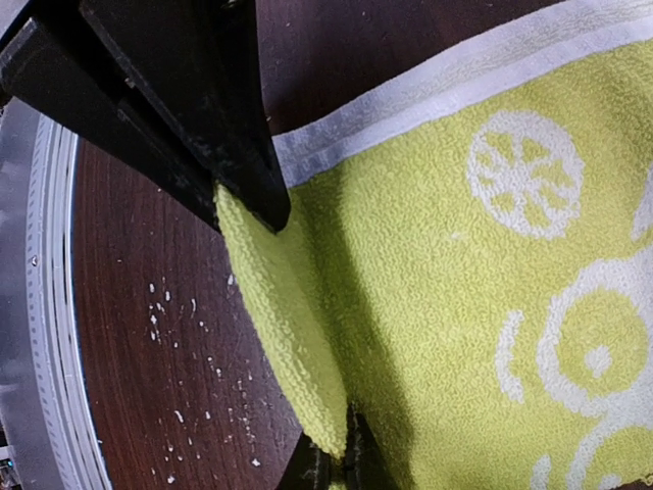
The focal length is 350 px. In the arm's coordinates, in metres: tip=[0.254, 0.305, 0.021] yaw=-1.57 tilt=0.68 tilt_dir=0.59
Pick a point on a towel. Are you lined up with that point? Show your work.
Towel: pixel (454, 283)
Spot straight below the gripper: (342, 424)
Error right in the image ≈ 0.034 m
Error up in the image ≈ 0.042 m
Image right, in the arm's axes = (cos(yaw), sin(yaw)) = (cos(-1.57), sin(-1.57)) = (0.001, -1.000)
Image up, in the arm's axes = (-sin(yaw), cos(yaw)) = (1.000, 0.001)
Move = error right · image right + error up · image up = 0.034 · (0.001, -1.000) + 0.042 · (1.000, 0.001) = (0.042, -0.034) m
Target = tip + move = (0.254, 0.305) + (0.042, -0.034) = (0.296, 0.271) m
Length of the move = √(0.042² + (-0.034)²) = 0.054 m
Lined up (within 0.02 m)? 0.054 ≥ 0.02, so no
